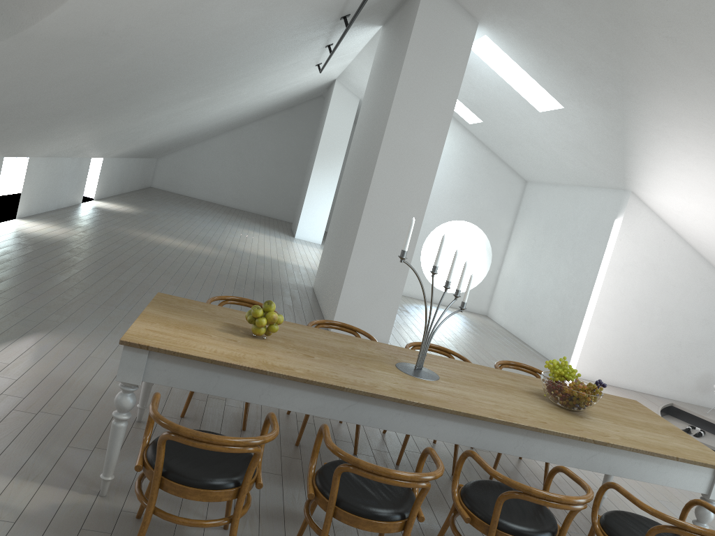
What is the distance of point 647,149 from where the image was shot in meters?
6.76

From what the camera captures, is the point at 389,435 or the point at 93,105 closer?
the point at 389,435

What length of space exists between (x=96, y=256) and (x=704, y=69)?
6.91 metres

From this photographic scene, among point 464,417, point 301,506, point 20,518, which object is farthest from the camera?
point 301,506

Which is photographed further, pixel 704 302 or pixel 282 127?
pixel 282 127

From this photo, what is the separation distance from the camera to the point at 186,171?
1924 cm

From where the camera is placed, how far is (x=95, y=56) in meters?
4.86

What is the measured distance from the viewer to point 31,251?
285 inches

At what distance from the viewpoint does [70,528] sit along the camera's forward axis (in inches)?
105

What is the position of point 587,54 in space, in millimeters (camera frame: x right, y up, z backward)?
(2180, 1845, -5864)

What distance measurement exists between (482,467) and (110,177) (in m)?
12.8

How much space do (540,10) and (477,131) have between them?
5.08m

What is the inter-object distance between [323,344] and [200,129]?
40.5 feet

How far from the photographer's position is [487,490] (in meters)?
2.99

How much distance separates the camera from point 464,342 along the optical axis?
28.7 feet

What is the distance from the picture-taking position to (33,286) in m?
5.93

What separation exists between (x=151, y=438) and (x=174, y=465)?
4.27ft

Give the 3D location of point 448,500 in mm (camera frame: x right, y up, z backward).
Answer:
(570, -1572, -3869)

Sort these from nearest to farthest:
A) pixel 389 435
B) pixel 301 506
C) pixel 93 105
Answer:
pixel 301 506 < pixel 389 435 < pixel 93 105

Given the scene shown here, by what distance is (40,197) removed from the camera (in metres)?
9.63

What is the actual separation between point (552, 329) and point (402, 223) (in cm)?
355

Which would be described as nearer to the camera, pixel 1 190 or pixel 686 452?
pixel 686 452

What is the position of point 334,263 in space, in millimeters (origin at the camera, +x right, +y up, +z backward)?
(-310, -186, -8211)
